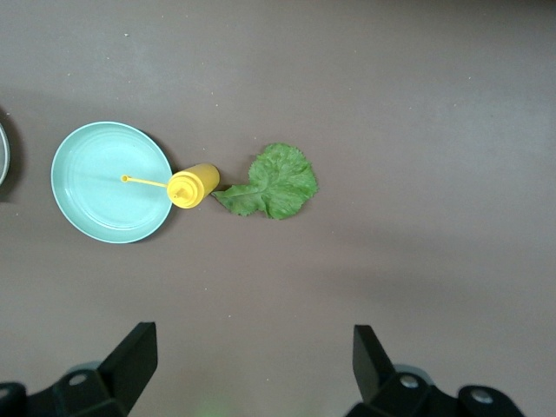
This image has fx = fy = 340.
Which side of the fingers is the green lettuce leaf on, and how far over? Answer: 19 millimeters to the right
In the wrist cam, what up/down offset separates the end effector's pointing axis from the green lettuce leaf? Answer: 60 millimeters up
How far past the fingertips, in the pointing direction, is the green lettuce leaf? Answer: around 396 millimeters
